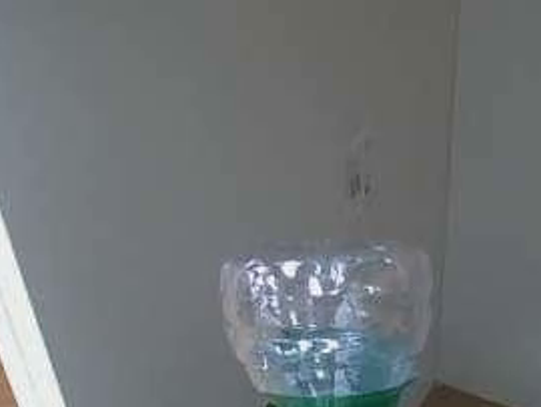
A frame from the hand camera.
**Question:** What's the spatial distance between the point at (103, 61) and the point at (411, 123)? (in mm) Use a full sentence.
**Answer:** The distance separating the point at (103, 61) and the point at (411, 123) is roughly 390 millimetres.

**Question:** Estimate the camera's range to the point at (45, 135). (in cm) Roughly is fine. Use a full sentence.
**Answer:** The point at (45, 135) has a depth from the camera of 33 centimetres.

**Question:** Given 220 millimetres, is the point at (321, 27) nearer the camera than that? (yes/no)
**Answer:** no

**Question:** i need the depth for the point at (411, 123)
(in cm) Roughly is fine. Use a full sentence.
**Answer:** In this image, the depth of the point at (411, 123) is roughly 68 centimetres.

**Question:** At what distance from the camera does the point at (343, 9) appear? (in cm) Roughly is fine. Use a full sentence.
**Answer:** Looking through the camera, the point at (343, 9) is about 52 centimetres away.

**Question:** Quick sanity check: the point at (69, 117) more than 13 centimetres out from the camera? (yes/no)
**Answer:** yes

